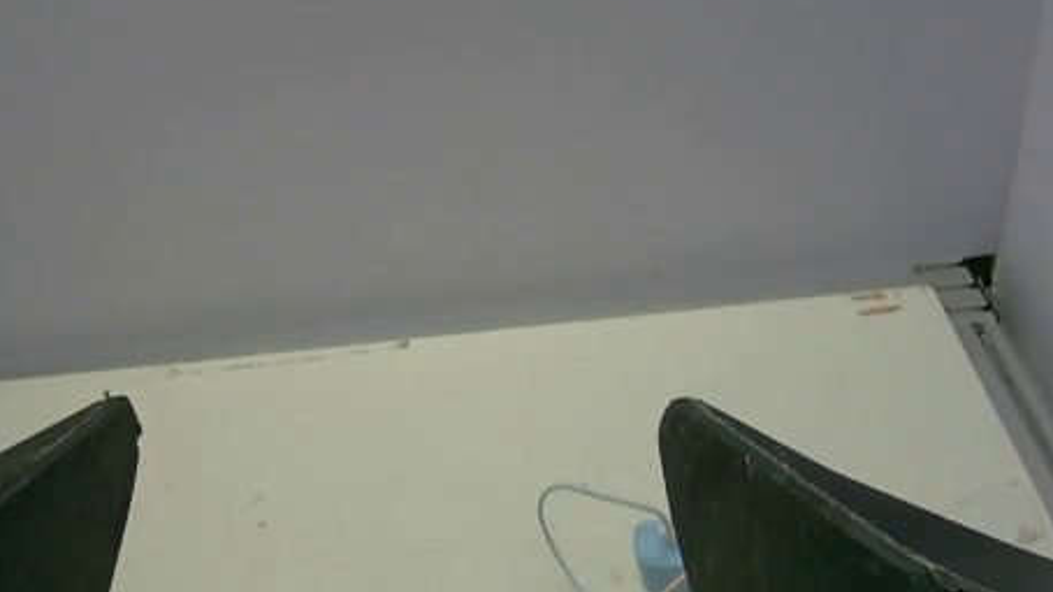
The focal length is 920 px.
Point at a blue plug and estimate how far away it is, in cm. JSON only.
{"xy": [657, 556], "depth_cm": 51.4}
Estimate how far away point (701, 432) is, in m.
0.13
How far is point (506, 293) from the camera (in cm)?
83.4
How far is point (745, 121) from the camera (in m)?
0.70
